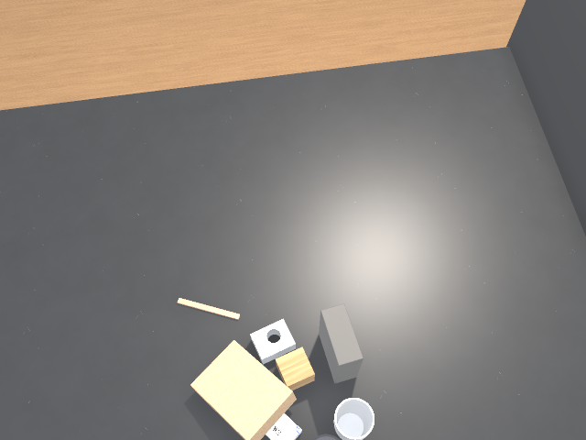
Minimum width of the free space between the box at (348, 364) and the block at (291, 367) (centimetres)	3
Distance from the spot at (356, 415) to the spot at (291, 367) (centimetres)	15
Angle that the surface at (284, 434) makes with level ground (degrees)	0
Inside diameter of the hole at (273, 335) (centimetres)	3
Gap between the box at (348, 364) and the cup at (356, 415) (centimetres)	5
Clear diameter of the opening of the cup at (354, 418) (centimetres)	6
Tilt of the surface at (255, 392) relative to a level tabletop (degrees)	12
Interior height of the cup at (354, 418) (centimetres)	9
